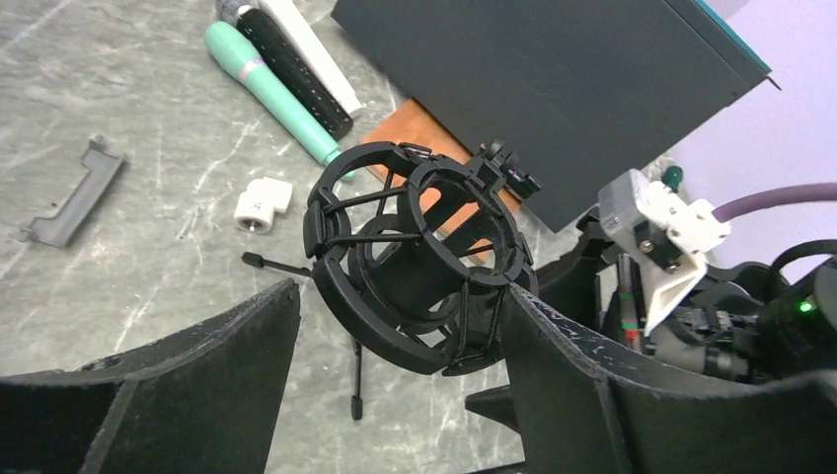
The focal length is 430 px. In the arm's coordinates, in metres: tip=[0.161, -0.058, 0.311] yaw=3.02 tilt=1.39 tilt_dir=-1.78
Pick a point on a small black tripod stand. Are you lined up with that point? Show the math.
Small black tripod stand: pixel (251, 259)
Going straight down, the gripper lands at: (269, 395)
Gap right in the picture ≈ -0.041 m
Gap up in the picture ≈ 0.128 m
Picture right, in the arm's axes = (cos(yaw), sin(yaw)) = (cos(3.02), sin(3.02)) = (-0.993, 0.121)
Picture up, in the arm's axes = (-sin(yaw), cos(yaw)) = (-0.121, -0.993)
Move = gap right * picture right + gap up * picture up = -0.041 * (-0.993, 0.121) + 0.128 * (-0.121, -0.993) = (0.025, -0.132) m
Goal = tip + move = (0.161, -0.058) + (0.025, -0.132) = (0.186, -0.190) m
Length of the move = sqrt(0.025^2 + (-0.132)^2) = 0.134 m
Lined up (within 0.02 m)? 0.134 >= 0.02, so no
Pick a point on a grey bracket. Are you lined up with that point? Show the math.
Grey bracket: pixel (53, 229)
Going straight down, the gripper lands at: (269, 395)
Gap right in the picture ≈ -0.205 m
Gap up in the picture ≈ 0.121 m
Picture right, in the arm's axes = (cos(yaw), sin(yaw)) = (cos(3.02), sin(3.02)) = (-0.993, 0.121)
Picture up, in the arm's axes = (-sin(yaw), cos(yaw)) = (-0.121, -0.993)
Move = gap right * picture right + gap up * picture up = -0.205 * (-0.993, 0.121) + 0.121 * (-0.121, -0.993) = (0.189, -0.145) m
Goal = tip + move = (0.161, -0.058) + (0.189, -0.145) = (0.350, -0.203) m
Length of the move = sqrt(0.189^2 + (-0.145)^2) = 0.238 m
Lined up (within 0.02 m)? 0.238 >= 0.02, so no
